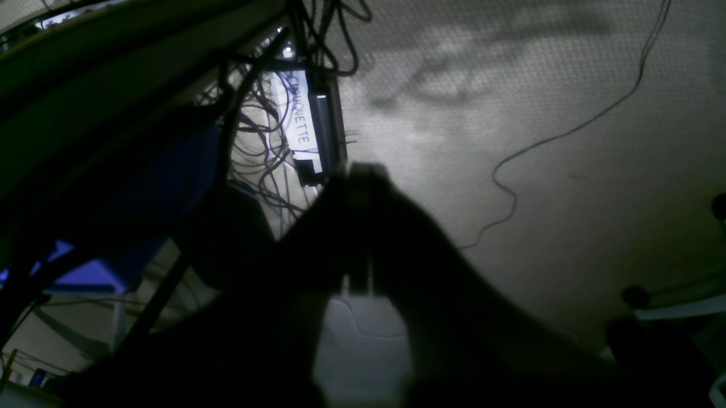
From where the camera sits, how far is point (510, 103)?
0.659 meters

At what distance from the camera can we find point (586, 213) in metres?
0.810

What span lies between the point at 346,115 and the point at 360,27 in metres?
0.172

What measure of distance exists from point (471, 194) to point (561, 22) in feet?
1.291

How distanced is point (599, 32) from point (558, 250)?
0.561 m

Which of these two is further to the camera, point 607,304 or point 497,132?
point 607,304

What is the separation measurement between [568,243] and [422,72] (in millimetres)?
636

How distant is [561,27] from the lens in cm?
57.7

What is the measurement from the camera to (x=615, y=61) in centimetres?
60.5

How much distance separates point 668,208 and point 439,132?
0.646 m

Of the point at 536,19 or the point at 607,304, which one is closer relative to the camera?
the point at 536,19

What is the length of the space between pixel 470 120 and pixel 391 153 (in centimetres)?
18.7

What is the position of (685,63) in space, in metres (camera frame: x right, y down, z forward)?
(0.630, -0.277, 0.597)

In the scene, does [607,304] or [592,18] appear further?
[607,304]

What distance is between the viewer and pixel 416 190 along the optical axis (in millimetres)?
789

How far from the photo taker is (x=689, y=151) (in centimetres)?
70.2

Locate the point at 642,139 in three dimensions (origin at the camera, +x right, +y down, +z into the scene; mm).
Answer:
(624, -145, 690)

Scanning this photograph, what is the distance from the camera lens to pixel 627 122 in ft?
2.196

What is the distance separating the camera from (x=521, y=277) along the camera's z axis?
0.950 metres

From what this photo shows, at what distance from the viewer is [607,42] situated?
0.587 metres

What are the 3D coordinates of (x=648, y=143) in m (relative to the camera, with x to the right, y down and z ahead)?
(0.643, -0.137, 0.695)
